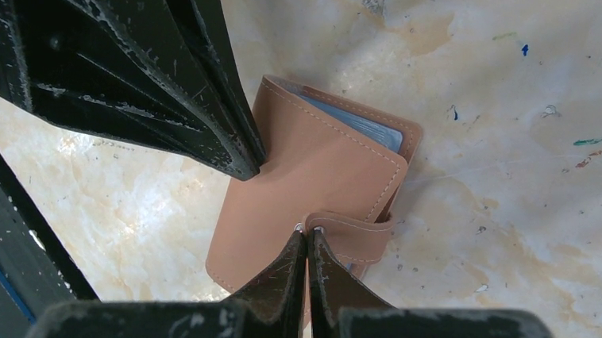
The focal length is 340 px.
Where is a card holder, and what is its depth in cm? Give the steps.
Position in the image: (327, 182)
Edge pixels: (245, 181), (393, 227)
Size in pixels = sqrt((393 - 245)**2 + (227 - 181)**2) = 155 px
Physical size ~ 7.0 cm
Distance = focal length * physical size / size in pixels = 340 * 7.0 / 155 = 15.4 cm
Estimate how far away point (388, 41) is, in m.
0.146
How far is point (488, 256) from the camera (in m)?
0.158
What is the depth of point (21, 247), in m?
0.262
